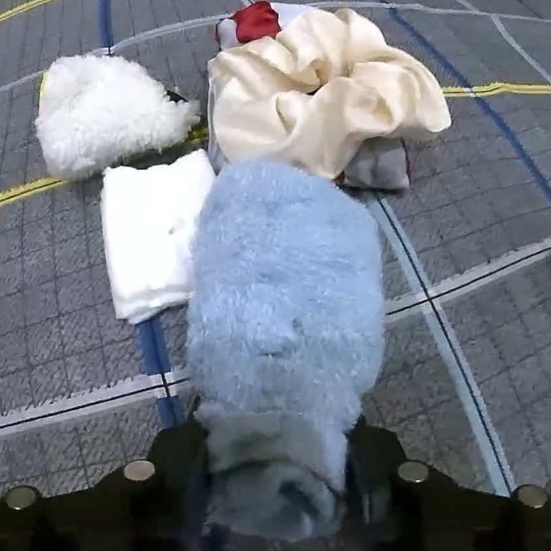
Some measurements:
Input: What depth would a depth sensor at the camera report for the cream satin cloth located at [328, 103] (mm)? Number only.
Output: 126
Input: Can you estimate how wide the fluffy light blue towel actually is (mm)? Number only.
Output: 56
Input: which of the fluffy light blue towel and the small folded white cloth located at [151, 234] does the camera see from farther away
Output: small folded white cloth
